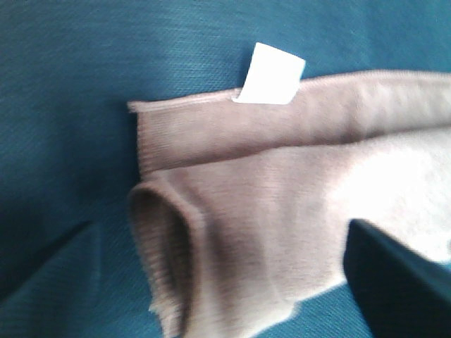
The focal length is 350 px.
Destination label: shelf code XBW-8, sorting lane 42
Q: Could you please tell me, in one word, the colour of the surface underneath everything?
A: Blue
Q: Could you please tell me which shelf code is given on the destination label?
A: Shelf code XBW-8
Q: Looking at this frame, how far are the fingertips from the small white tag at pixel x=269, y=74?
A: 10.6 cm
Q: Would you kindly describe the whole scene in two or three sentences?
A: A folded, pinkish-brown piece of fabric with a small white tag lies on a dark blue, woven-looking surface. Its upper layer is rumpled, with an open fold at the left. Two dark, blurry shapes, probably the gripper's fingertips, come in from the lower left and lower right.
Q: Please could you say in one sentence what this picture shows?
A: It shows a close-up of a folded, dusty-pink cloth on a dark blue surface, with dark gripper-like tips at the lower edges.
